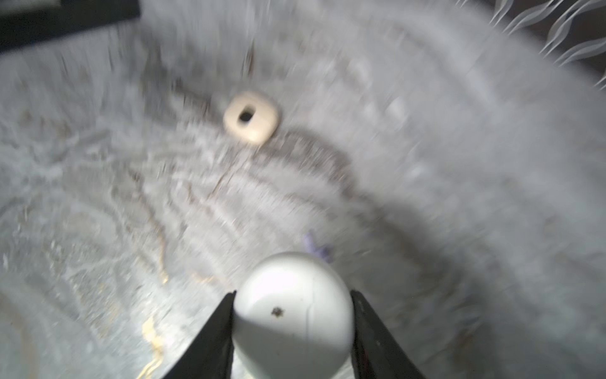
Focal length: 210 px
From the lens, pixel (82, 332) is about 0.172m away.
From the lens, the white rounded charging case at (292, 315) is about 0.076m away.
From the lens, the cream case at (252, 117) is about 0.209m away.
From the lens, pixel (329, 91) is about 0.251m away.
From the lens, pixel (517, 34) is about 0.293m away.
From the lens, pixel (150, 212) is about 0.202m away.
